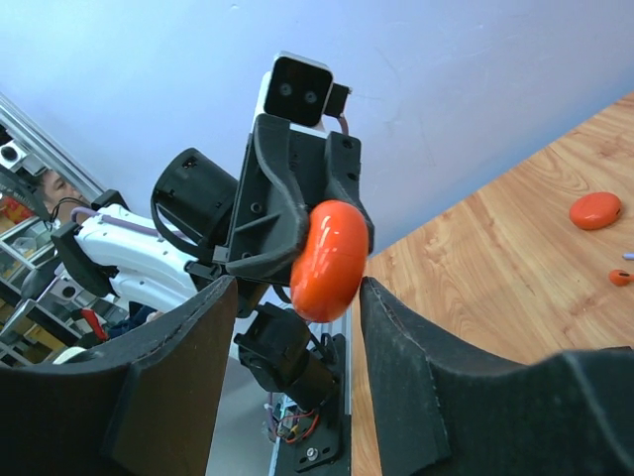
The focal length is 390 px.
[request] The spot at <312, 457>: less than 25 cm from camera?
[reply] No
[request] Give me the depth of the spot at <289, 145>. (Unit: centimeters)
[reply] I'd say 24.6 cm.
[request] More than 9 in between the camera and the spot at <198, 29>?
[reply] Yes
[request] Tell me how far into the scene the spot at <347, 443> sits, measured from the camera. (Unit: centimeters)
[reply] Maybe 44.0 cm.
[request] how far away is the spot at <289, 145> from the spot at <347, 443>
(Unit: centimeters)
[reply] 35.9 cm
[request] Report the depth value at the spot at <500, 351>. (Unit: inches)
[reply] Estimated at 15.5 in.
